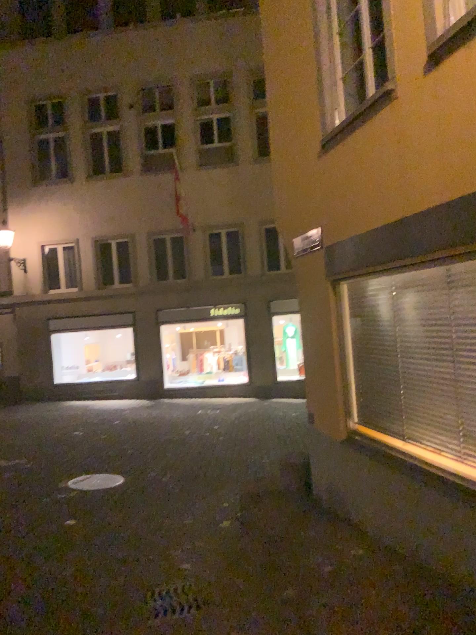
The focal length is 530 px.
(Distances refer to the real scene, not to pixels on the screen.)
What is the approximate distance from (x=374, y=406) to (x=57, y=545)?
10.1ft

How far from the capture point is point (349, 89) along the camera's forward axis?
14.7 feet

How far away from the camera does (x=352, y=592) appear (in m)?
3.49

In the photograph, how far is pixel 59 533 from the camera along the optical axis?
4965 mm

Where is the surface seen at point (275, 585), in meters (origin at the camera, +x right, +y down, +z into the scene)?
(0.27, 1.93, 3.70)

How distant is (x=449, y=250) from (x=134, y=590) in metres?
3.21

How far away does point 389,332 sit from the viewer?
4.25 meters

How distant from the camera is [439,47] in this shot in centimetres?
310

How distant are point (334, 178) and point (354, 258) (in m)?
0.74

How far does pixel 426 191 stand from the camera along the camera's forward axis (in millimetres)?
3338

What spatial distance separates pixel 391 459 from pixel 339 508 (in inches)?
35.6

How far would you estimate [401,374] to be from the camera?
415cm

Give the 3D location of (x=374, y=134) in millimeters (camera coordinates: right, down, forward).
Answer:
(1017, -1307, 3898)

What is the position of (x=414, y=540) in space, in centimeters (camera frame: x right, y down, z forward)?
(125, 162, 370)

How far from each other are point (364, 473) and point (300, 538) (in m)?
0.79

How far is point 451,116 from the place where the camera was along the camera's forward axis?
10.1ft

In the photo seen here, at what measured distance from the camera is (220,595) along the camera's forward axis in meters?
3.63
